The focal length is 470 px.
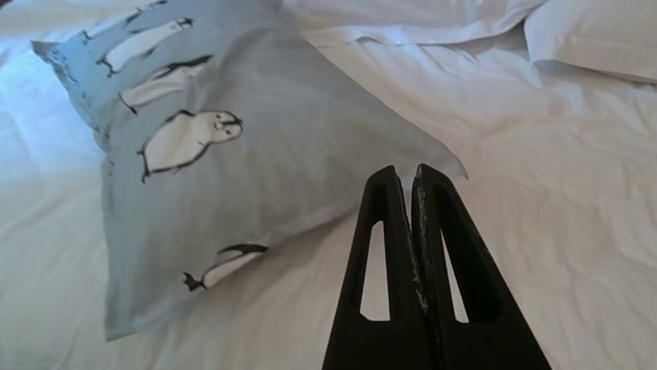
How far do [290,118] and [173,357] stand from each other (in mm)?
268

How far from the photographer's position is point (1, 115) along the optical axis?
0.771 meters

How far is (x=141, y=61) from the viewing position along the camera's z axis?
60.7 cm

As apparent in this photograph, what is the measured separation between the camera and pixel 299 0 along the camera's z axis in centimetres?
89.0

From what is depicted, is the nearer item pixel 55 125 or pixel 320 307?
pixel 320 307

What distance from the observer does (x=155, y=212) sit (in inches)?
17.90

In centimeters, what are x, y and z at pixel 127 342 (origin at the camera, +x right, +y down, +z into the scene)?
(-20.2, 16.0, 49.0)

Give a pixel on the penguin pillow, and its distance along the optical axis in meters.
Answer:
(222,146), 0.479 meters

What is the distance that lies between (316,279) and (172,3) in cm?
45.2

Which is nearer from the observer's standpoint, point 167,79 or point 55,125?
point 167,79

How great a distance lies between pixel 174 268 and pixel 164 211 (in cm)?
5.4

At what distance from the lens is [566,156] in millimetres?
655

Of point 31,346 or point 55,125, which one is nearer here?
point 31,346

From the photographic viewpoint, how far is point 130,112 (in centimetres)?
55.2

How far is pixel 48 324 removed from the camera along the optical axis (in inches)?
20.03

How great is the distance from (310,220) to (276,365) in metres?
0.147

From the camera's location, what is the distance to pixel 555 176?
626 mm

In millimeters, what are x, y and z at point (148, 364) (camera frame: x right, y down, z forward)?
(-177, 178, 478)
